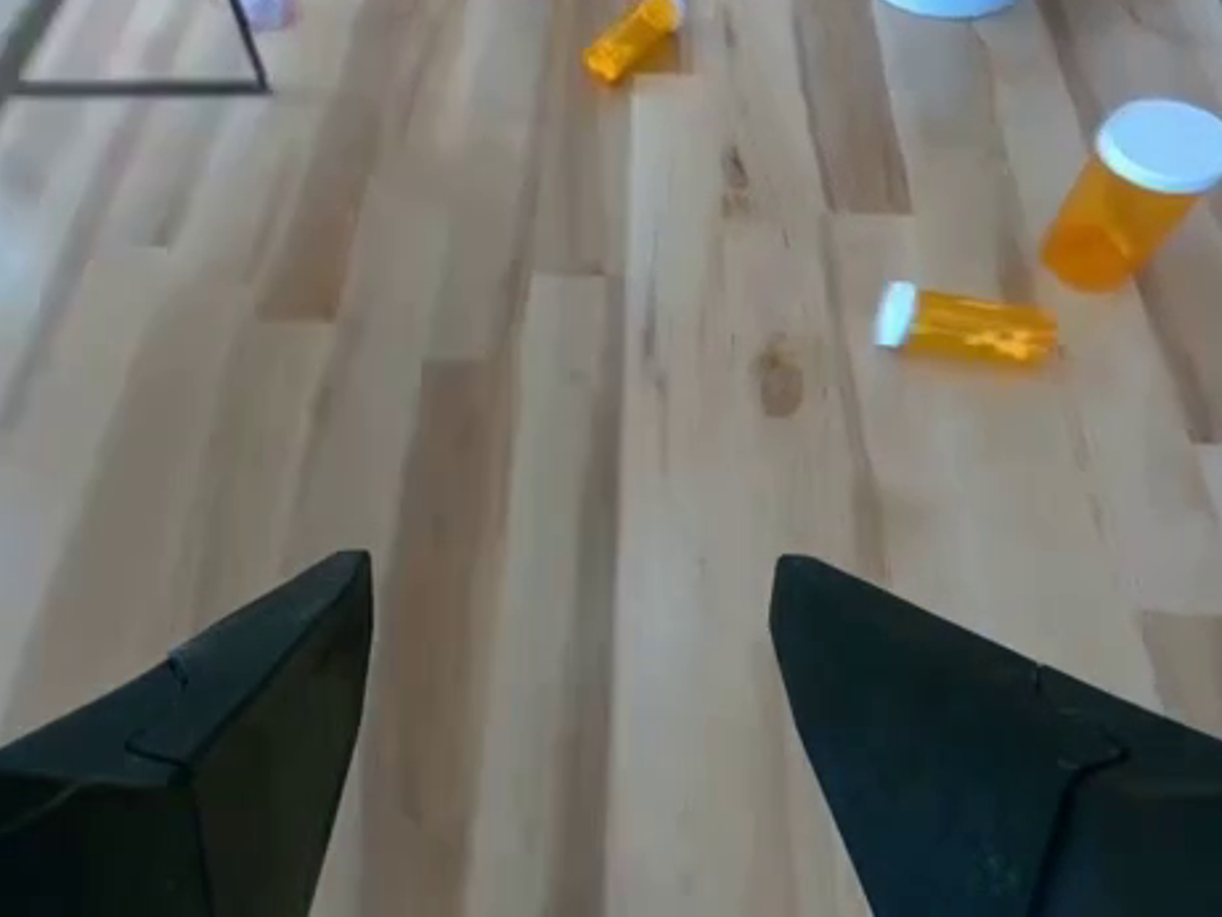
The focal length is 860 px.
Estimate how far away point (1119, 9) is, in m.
0.472
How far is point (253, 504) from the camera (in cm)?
35.8
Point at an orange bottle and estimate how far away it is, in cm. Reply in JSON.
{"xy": [1162, 160], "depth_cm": 32.5}
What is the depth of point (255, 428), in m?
0.376
